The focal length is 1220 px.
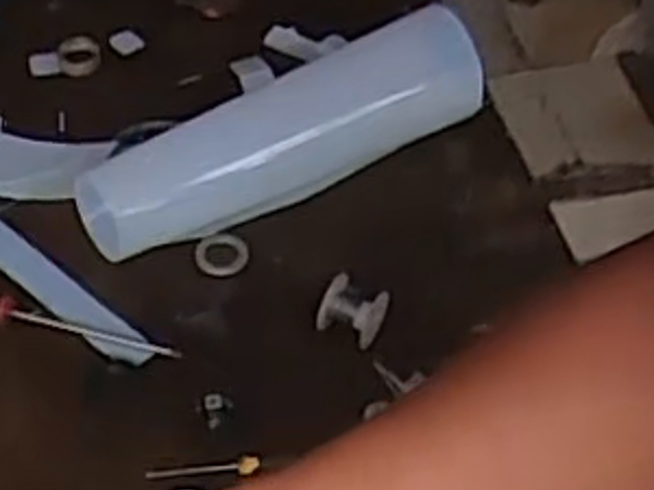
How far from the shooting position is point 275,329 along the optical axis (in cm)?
102.3

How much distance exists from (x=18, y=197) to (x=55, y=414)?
26.4 cm

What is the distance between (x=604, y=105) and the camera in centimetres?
205.9

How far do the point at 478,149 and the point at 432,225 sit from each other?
0.358ft

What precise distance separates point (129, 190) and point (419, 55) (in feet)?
0.982

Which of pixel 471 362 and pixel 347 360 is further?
pixel 347 360

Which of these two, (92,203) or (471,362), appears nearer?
(471,362)

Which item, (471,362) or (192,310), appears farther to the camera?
(192,310)

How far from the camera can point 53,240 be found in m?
1.076

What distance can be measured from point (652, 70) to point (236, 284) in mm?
1189

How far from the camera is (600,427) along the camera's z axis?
0.431m

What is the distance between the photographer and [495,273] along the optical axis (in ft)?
3.621

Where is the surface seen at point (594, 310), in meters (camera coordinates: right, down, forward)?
(0.093, 0.024, 0.442)

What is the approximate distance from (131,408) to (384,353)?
21.4cm

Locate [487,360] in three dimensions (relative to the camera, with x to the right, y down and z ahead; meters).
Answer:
(0.056, 0.042, 0.443)

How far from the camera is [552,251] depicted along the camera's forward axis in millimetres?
1133

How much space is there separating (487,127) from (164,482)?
1.616 feet

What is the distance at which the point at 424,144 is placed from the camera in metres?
1.177

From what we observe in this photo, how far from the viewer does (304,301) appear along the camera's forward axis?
1.043 meters

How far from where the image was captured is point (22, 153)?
3.847 ft

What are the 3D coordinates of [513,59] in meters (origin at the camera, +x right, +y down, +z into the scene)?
(0.308, -0.307, 2.156)
